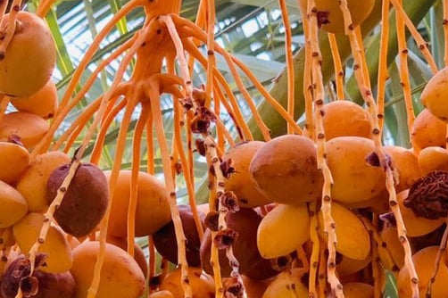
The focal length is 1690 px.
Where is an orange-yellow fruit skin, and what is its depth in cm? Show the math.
Location: (17, 53)
Opposite edges: (18, 12), (22, 95)
Apparent span = sqrt((22 - 18)^2 + (95 - 12)^2) = 83 px
True span ≈ 3.3 cm
Distance from the camera = focal length * true span / apparent span = 1690 * 3.3 / 83 = 67.2 cm
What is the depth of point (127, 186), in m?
0.770
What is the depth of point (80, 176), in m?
0.681
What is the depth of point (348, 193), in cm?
67.0
